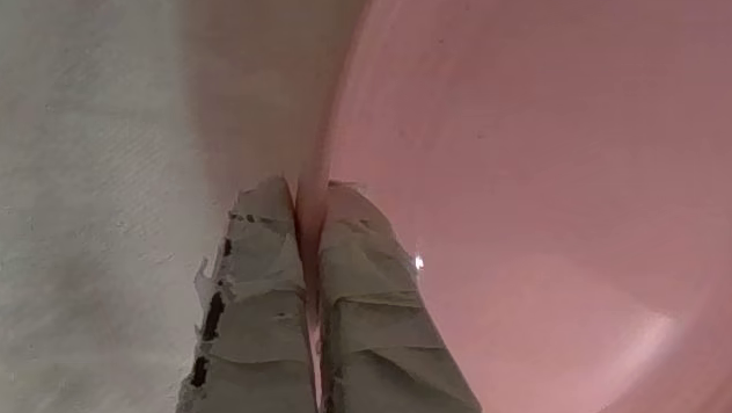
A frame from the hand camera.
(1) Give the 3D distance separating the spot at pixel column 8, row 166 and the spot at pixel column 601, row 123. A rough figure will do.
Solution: 14 cm
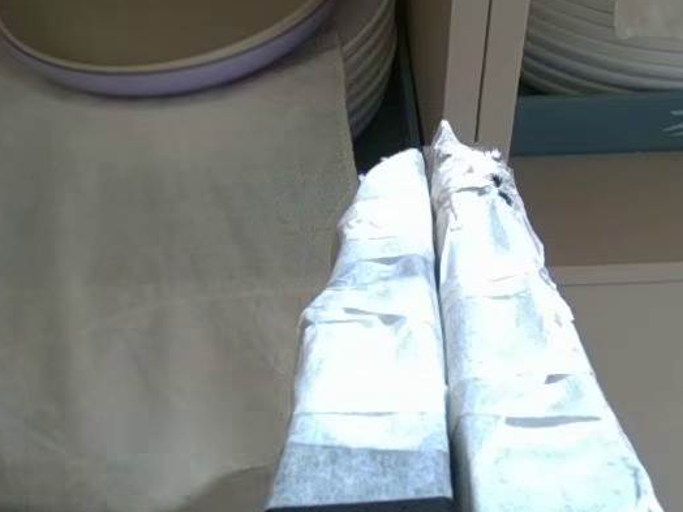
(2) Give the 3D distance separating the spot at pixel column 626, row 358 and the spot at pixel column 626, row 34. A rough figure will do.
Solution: 18 cm
